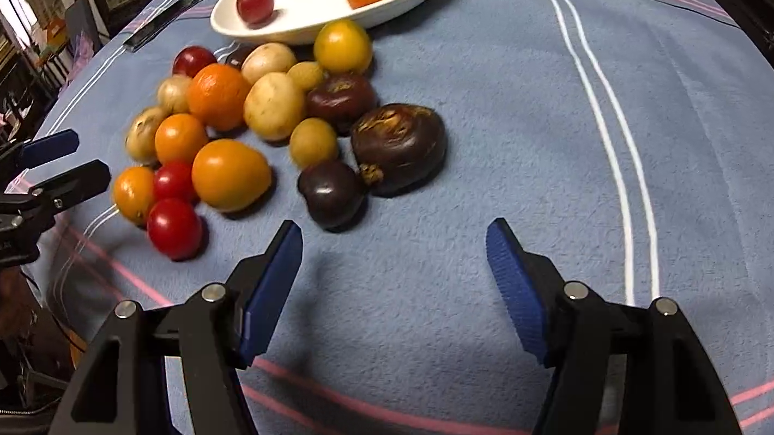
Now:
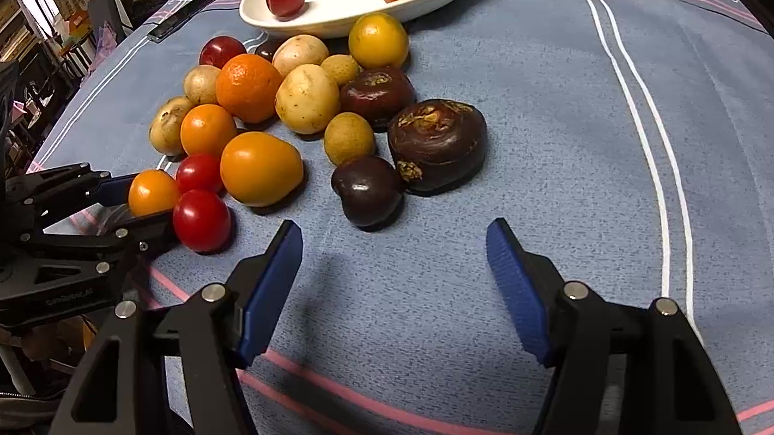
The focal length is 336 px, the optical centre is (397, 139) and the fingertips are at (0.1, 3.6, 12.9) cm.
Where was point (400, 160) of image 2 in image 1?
[362, 163]
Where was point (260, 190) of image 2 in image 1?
[230, 196]
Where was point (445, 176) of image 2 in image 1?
[406, 177]
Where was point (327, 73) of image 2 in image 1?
[293, 80]
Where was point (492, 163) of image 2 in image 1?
[452, 163]
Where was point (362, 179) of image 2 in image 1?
[326, 182]
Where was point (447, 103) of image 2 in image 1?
[407, 107]
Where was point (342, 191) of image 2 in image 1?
[306, 194]
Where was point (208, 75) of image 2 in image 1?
[180, 85]
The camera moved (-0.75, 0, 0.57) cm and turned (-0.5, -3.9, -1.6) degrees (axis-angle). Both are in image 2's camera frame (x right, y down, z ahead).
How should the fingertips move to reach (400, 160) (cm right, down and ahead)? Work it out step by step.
Match in image 1: (362, 163)
Lens distortion: small
With the camera's turn undone = (362, 163) rotated by (0.5, 3.9, 1.6) degrees = (384, 159)
Parallax in x = 384 - 400 = -16 px
Pixels from centre = 384 - 397 = -13 px
Depth = (focal length · move right - pixels from centre · move ahead) / parallax = (336 · (-0.75) - (-13) · 0.57) / (-16) = (-252 - (-7.41)) / (-16) = -244.59 / (-16) = 15.3 cm
Right of the camera = (x - centre x) · depth / focal length = (400 - 397) · 15.3 / 336 = 0.1 cm
Down from the camera = (y - centre y) · depth / focal length = (160 - 139) · 15.3 / 336 = 1.0 cm
From the fingertips = (right, down, depth) - fingertips = (0.1, 1.0, 15.3) - (0.1, 3.6, 12.9) = (0.0, -2.6, 2.4) cm
Would the fingertips close on that exact spot? no
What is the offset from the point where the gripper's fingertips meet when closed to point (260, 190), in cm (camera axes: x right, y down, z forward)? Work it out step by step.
Match in image 1: (230, 196)
Lens distortion: too large to triangulate
Depth by eye ≈ 14.5 cm
Right of the camera ≈ -6.3 cm
Down from the camera ≈ 2.4 cm
From the fingertips = (right, down, depth) - fingertips = (-6.3, 2.4, 14.5) - (0.1, 3.6, 12.9) = (-6.4, -1.2, 1.6) cm
Would the fingertips close on that exact spot? no
